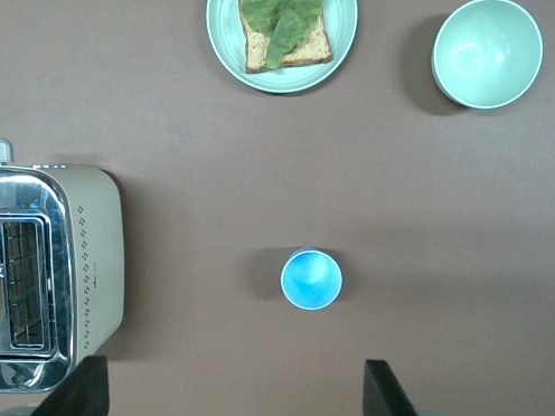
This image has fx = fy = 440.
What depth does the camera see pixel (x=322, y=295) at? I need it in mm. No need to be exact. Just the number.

580

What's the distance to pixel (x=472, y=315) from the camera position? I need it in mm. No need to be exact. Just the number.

642

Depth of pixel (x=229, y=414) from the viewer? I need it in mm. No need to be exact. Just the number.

656

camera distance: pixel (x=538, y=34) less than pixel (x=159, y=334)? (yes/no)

yes

